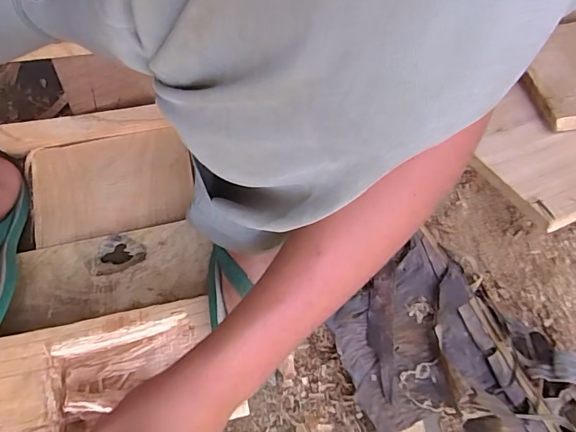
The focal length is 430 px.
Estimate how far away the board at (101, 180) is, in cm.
53.9
